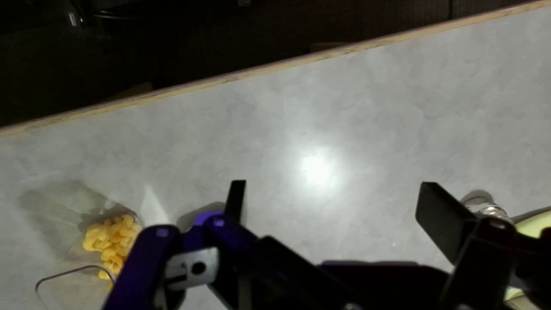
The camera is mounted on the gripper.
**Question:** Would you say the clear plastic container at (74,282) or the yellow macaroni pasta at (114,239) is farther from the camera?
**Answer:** The clear plastic container is farther.

